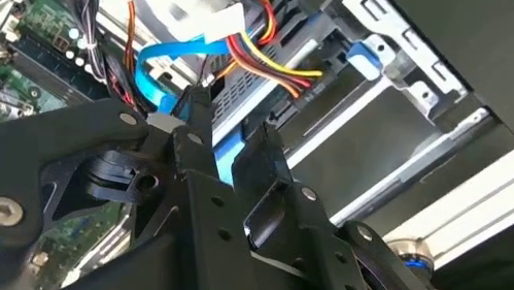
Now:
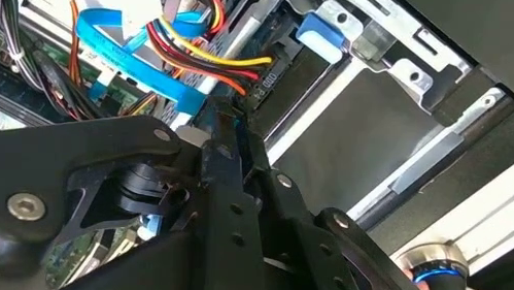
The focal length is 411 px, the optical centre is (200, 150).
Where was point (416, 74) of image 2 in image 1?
[427, 94]
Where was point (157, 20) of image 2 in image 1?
[238, 33]
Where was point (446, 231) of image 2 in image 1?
[419, 228]
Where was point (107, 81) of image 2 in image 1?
[156, 76]
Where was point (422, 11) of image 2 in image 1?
[441, 51]
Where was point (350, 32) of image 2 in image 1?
[385, 58]
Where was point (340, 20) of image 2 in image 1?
[379, 49]
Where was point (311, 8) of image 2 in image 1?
[359, 38]
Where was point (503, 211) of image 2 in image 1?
[466, 215]
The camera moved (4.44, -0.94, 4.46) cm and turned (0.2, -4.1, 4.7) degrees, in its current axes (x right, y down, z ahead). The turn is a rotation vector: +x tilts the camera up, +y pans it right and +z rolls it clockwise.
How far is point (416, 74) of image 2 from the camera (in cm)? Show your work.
Match in image 1: (427, 94)
Lens distortion: small
Corrected for the turn = (427, 94) rotated by (-0.2, 4.1, -4.7) degrees = (461, 73)
Shift in x = 461 - 416 = 45 px
Pixels from centre = 461 - 200 = 261 px
Depth = (focal length * move right - pixels from centre * move ahead) / shift = (411 * 4.44 - 261 * 4.46) / 45 = (1824.84 - 1164.06) / 45 = 660.78 / 45 = 14.7 cm
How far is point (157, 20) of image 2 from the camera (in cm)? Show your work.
Match in image 1: (238, 33)
Lens distortion: small
Corrected for the turn = (238, 33) rotated by (-0.2, 4.1, -4.7) degrees = (258, 30)
Shift in x = 258 - 157 = 101 px
Pixels from centre = 258 - 200 = 58 px
Depth = (focal length * move right - pixels from centre * move ahead) / shift = (411 * 4.44 - 58 * 4.46) / 101 = (1824.84 - 258.68) / 101 = 1566.16 / 101 = 15.5 cm
